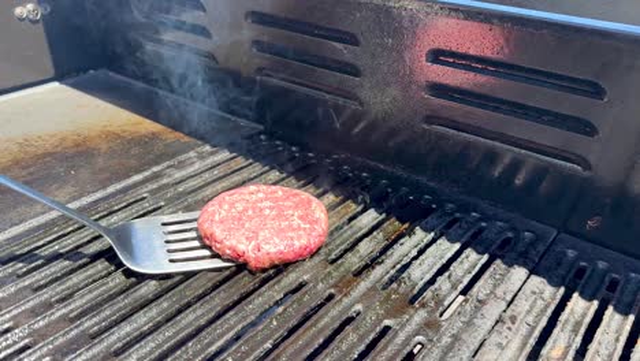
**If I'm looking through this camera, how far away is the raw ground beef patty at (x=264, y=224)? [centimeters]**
80.3

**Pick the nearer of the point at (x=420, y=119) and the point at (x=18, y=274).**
point at (x=18, y=274)

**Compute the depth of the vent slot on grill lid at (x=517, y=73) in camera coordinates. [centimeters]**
81.6

